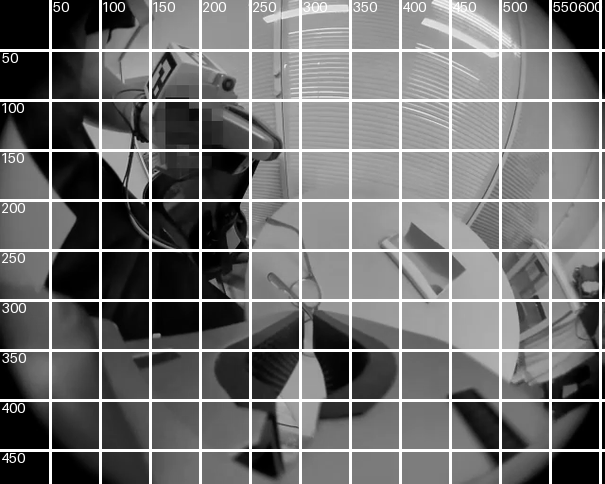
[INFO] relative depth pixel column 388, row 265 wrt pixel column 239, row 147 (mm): 163
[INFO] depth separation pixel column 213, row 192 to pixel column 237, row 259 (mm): 219
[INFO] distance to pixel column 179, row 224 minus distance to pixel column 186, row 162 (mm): 245
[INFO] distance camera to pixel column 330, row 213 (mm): 414
